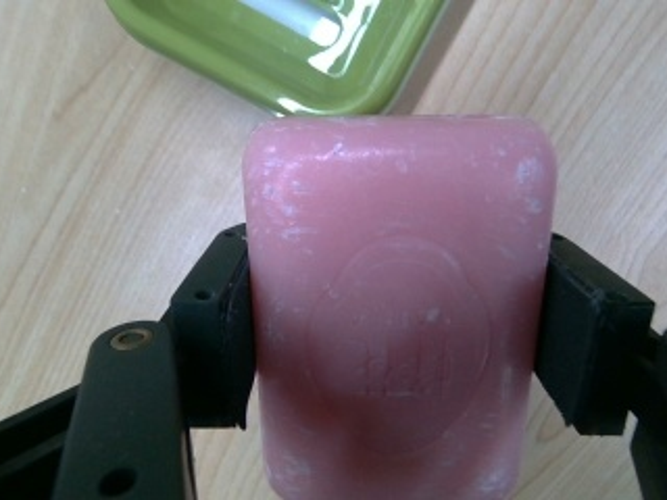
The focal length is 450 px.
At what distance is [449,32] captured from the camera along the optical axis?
0.150m

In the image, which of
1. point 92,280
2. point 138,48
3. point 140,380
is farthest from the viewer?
point 92,280

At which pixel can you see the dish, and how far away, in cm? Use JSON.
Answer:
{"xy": [317, 71], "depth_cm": 14.7}

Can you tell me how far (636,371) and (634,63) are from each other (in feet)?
0.401

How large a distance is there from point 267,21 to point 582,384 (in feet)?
0.448

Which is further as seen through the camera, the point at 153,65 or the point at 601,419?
the point at 153,65

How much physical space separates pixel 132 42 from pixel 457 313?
153mm

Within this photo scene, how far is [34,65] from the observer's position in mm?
168

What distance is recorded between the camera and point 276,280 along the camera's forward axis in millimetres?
77

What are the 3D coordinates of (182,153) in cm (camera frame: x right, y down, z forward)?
(-5.6, -3.6, 16.8)

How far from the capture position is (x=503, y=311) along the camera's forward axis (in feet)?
0.252

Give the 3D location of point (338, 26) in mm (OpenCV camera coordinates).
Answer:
(2, -72, 144)

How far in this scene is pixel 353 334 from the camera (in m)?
0.077

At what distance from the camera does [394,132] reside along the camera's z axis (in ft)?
0.237

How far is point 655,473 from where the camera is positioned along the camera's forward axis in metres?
0.066

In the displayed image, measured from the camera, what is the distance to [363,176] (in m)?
0.071

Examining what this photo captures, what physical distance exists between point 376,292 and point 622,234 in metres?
0.126

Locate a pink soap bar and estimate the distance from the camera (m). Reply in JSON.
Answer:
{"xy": [401, 313], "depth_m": 0.076}

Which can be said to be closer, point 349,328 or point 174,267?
point 349,328
